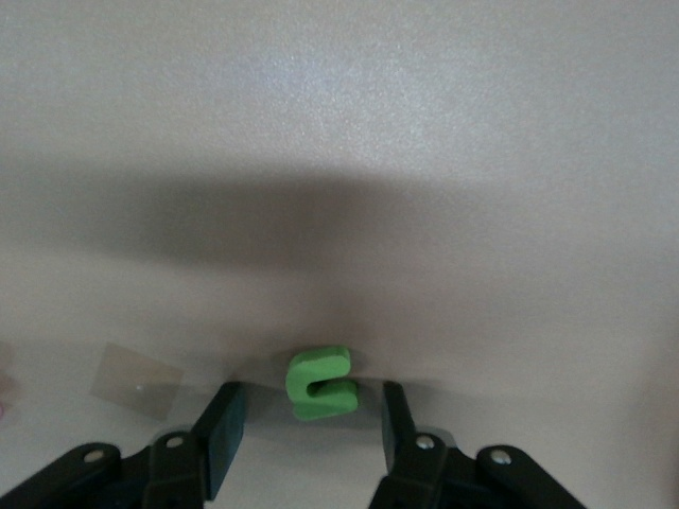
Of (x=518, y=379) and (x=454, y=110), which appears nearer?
(x=454, y=110)

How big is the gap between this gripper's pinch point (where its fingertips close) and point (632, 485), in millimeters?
132

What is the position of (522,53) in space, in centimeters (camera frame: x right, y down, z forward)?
(5.8, -6.5, 13.0)

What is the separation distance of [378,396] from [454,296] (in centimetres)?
4.7

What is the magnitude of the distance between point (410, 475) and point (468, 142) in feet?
0.332

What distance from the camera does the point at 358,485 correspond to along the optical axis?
162 mm

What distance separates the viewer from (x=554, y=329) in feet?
0.492

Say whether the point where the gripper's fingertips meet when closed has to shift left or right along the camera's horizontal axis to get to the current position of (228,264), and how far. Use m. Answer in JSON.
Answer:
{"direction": "left", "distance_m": 0.029}

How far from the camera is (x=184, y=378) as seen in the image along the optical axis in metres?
0.151

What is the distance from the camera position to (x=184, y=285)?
144 mm

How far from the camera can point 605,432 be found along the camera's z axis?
15.9 centimetres

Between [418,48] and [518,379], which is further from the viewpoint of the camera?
[518,379]

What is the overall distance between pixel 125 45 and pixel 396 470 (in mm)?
146

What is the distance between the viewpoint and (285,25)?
5.01 inches

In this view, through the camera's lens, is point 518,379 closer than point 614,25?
No

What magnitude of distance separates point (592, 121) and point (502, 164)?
3.3 centimetres

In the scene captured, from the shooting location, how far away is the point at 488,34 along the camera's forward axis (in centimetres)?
12.9

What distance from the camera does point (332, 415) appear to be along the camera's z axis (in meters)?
0.148

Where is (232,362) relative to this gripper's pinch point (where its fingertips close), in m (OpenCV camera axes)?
(-0.029, -0.021, -0.013)

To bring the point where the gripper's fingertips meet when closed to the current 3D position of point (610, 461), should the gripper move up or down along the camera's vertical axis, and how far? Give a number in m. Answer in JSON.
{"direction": "down", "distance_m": 0.022}

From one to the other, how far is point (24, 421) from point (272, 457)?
0.309ft

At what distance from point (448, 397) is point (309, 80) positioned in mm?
123

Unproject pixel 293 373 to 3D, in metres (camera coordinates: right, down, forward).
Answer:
(-0.017, 0.041, 0.143)

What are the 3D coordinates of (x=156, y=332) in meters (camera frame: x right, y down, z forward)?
(-0.067, 0.028, 0.147)

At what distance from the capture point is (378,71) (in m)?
0.131
